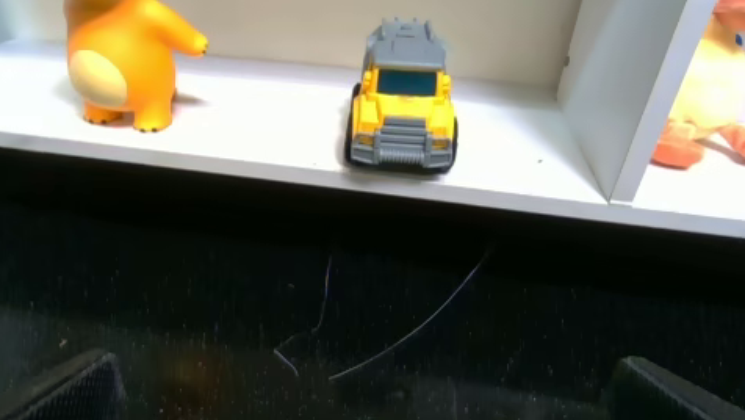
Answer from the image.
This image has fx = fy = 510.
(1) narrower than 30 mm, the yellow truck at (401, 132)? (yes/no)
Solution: No.
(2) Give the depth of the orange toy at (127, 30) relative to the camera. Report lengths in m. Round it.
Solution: About 0.30 m.
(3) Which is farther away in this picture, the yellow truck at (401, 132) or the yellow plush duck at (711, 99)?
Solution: The yellow plush duck.
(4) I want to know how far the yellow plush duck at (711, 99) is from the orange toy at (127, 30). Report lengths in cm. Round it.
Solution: About 36 cm.
